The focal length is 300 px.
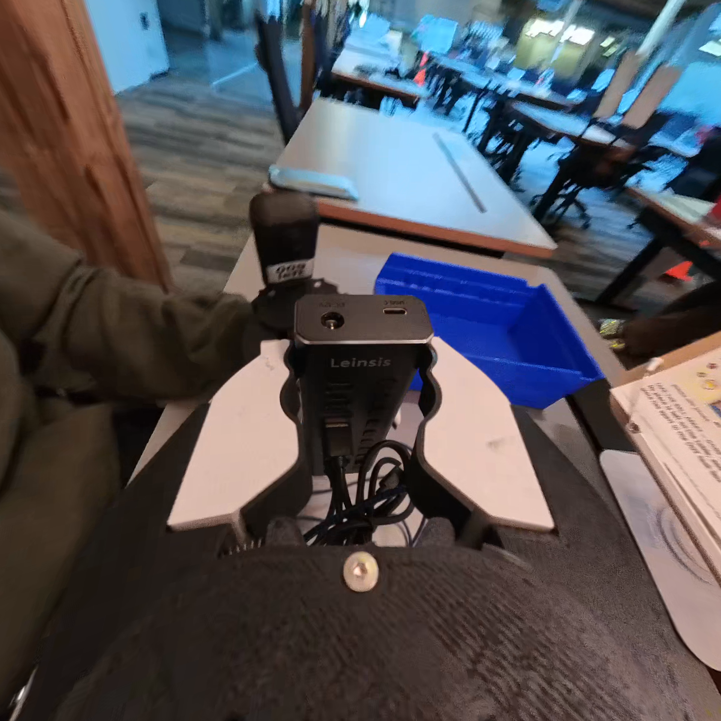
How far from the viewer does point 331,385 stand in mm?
125

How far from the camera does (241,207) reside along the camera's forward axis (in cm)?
216.7

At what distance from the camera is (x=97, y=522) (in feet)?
0.91

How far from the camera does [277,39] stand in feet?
3.10

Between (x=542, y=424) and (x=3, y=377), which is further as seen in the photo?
(x=542, y=424)

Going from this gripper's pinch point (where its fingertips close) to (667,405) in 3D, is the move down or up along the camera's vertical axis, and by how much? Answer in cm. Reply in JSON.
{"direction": "down", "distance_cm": 5.7}

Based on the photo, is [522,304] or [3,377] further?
[522,304]

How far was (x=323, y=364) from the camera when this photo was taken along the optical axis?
0.12 m

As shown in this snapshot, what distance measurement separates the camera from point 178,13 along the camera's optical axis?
3.89 m

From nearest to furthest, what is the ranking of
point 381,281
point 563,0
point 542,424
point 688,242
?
point 542,424 < point 381,281 < point 688,242 < point 563,0

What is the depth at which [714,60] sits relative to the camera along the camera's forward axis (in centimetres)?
416.0

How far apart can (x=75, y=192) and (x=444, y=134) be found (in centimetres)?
153.6

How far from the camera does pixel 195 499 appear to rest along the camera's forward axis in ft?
0.21

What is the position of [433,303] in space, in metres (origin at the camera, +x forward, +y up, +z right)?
(0.560, 0.105, 0.135)

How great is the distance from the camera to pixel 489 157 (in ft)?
13.77

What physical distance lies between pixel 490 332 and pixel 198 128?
3.85 metres

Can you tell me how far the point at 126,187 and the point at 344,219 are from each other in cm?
52.1

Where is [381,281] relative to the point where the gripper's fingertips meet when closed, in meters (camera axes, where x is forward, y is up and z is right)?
(0.377, 0.129, 0.036)

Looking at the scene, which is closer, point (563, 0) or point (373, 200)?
point (373, 200)

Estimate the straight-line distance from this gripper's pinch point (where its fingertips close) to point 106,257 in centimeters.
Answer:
90.5

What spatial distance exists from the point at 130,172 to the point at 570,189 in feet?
14.24

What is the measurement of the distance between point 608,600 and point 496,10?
7.26m

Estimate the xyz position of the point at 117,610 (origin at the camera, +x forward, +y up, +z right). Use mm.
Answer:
(49, -40, -39)

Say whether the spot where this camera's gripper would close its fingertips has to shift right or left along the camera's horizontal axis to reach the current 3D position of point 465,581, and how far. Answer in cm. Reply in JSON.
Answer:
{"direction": "right", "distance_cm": 1.7}

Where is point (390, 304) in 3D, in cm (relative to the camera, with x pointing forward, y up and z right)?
(12.0, 2.2, 1.2)

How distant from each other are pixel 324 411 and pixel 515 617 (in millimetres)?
104

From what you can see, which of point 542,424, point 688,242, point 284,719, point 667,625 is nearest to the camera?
point 284,719
